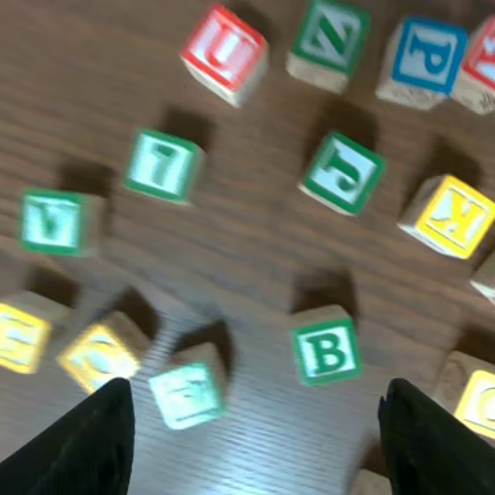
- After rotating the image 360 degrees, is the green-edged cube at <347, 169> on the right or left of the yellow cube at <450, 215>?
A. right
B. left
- B
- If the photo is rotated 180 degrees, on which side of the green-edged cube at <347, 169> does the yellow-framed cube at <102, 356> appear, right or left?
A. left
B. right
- B
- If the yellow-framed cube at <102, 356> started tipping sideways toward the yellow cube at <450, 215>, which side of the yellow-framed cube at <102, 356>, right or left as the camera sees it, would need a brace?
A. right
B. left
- A
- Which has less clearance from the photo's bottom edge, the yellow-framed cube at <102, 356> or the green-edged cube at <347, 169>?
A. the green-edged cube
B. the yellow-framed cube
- B
